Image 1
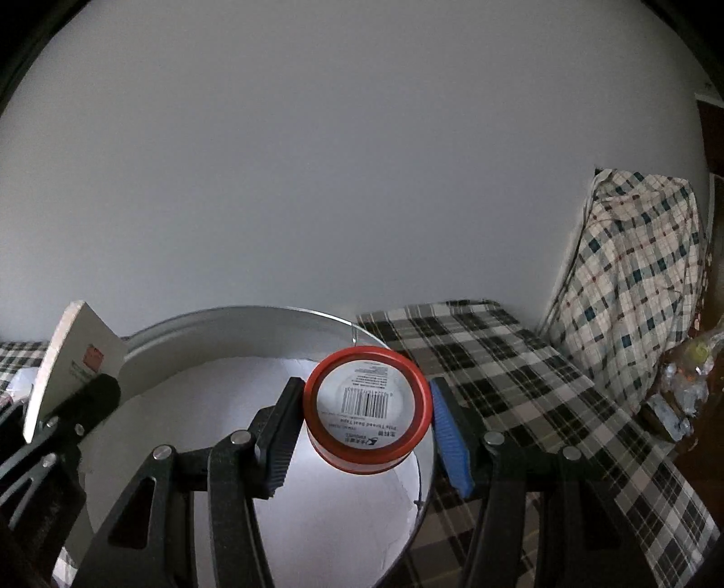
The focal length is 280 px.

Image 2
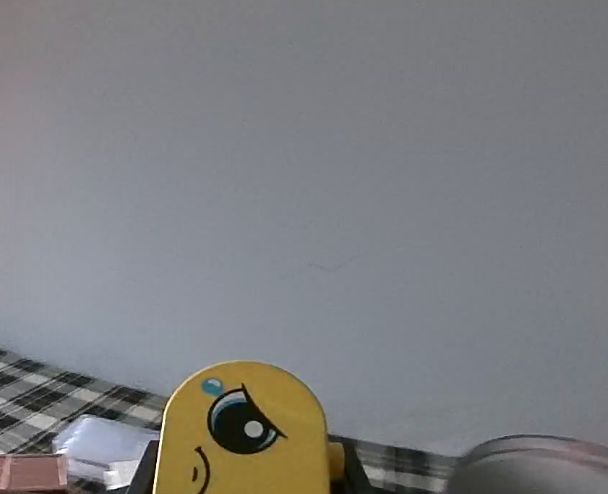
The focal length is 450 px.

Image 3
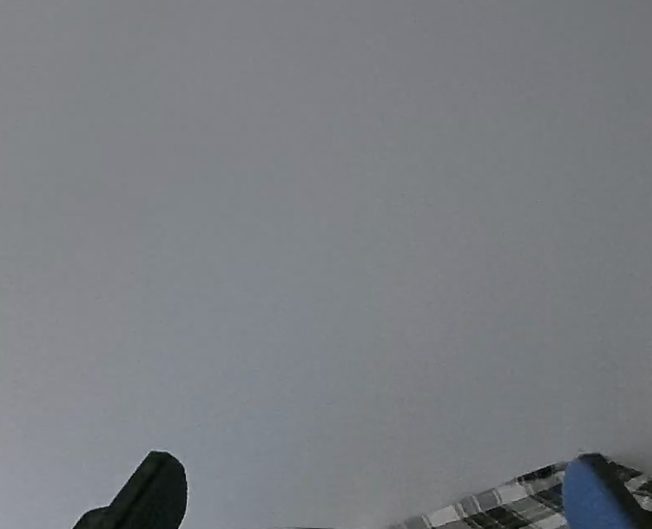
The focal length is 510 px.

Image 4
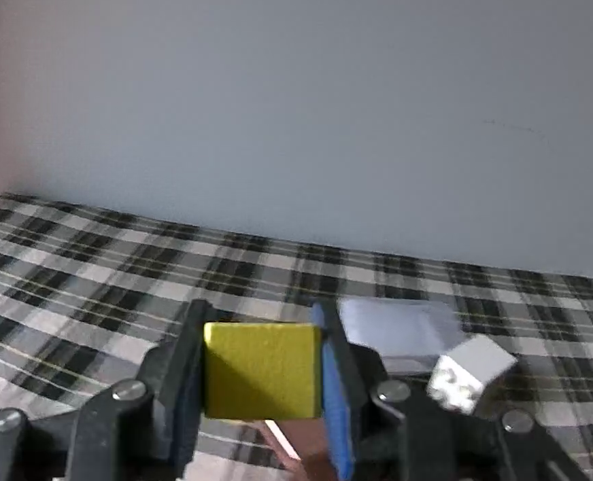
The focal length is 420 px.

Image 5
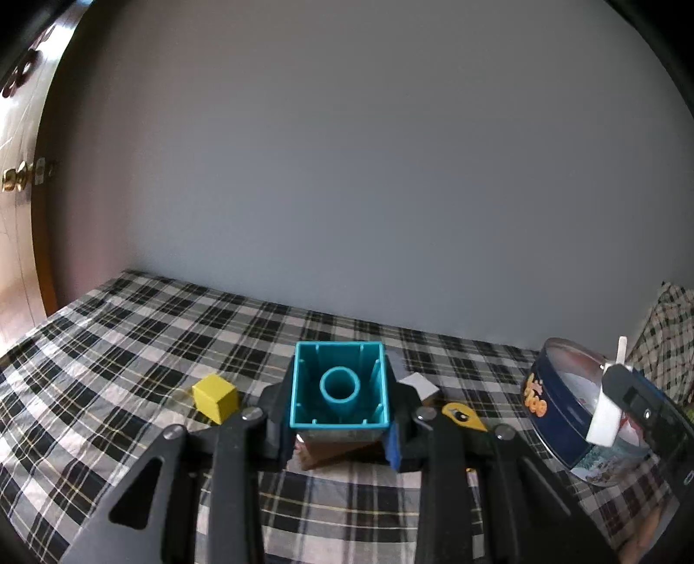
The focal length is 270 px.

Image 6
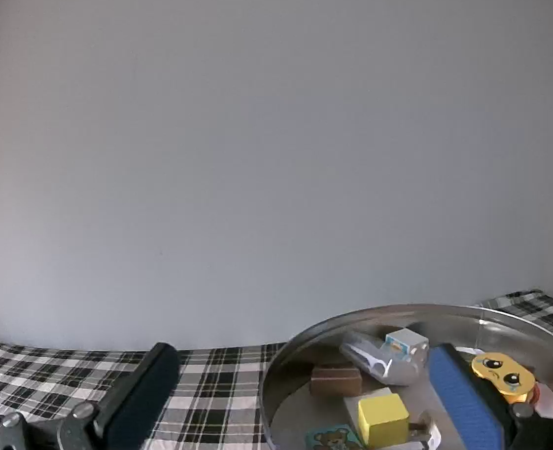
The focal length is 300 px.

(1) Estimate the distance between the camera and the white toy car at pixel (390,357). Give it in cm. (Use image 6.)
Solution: 25 centimetres
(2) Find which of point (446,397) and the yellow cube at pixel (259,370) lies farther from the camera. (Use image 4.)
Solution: Point (446,397)
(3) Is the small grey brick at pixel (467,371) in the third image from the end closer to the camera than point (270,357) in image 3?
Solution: Yes
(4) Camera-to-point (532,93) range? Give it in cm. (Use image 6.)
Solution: 36 centimetres
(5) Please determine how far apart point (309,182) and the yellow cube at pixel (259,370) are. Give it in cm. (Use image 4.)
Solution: 29 centimetres
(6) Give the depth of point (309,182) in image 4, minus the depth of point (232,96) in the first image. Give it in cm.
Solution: 17 centimetres
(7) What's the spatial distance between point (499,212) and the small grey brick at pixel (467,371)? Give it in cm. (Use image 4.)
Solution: 21 centimetres
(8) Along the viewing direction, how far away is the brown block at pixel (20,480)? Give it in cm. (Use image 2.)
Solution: 19 centimetres
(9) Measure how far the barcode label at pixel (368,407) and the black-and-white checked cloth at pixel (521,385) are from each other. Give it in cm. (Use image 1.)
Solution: 22 centimetres
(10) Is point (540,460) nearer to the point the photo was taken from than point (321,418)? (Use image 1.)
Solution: Yes
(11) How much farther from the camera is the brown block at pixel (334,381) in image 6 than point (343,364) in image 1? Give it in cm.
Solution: 10 centimetres
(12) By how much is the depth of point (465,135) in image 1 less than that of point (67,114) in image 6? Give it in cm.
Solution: 6 centimetres
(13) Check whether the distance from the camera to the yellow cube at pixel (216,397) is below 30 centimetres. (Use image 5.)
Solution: Yes
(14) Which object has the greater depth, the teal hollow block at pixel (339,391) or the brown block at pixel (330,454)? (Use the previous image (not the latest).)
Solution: The brown block
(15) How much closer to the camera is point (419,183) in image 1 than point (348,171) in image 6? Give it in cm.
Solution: 6 centimetres
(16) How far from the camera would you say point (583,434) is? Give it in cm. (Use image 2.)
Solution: 34 centimetres
